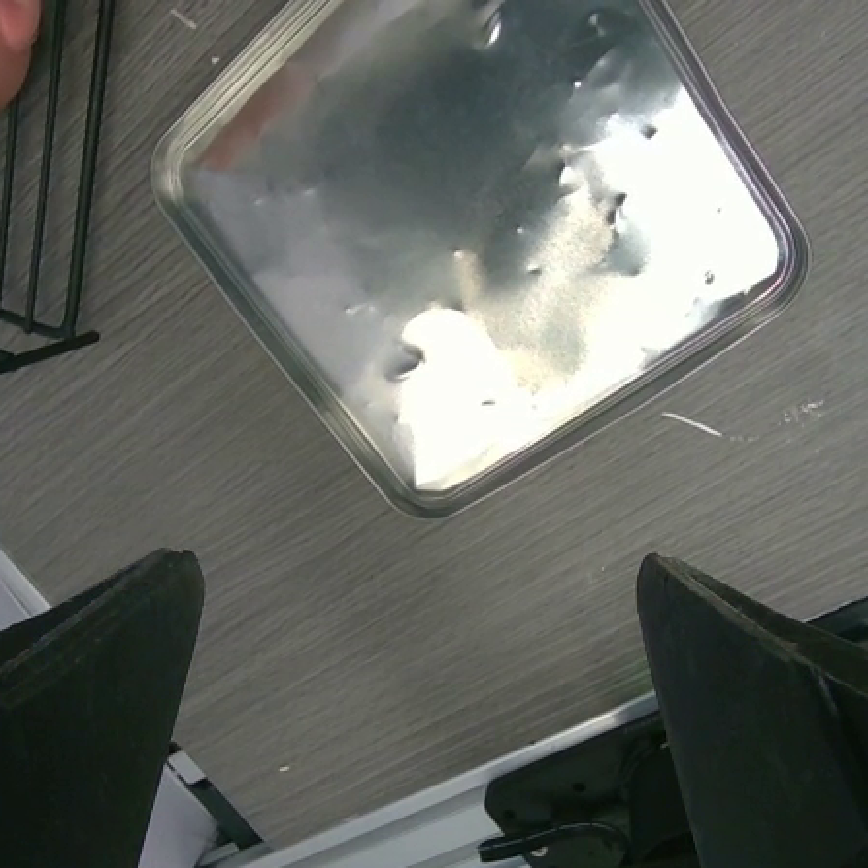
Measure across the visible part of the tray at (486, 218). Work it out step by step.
Physical span: about 18.8 cm
Edge pixels: (261, 341), (690, 54)
Span in pixels = sqrt((690 - 261)^2 + (341 - 54)^2) = 516 px
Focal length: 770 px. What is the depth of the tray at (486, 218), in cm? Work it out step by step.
Distance = focal length * physical span / span in pixels = 770 * 18.8 / 516 = 28.1 cm
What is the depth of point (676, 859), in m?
0.26
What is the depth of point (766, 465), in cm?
29.6
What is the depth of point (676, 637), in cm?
12.7
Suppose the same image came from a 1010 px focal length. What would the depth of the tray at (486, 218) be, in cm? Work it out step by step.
Distance = focal length * physical span / span in pixels = 1010 * 18.8 / 516 = 36.8 cm
